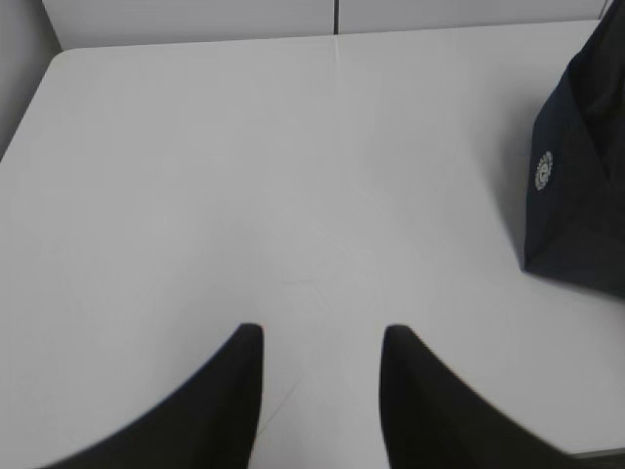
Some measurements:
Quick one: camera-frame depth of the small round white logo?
41.8 centimeters.
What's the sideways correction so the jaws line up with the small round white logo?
19.6 centimeters right.
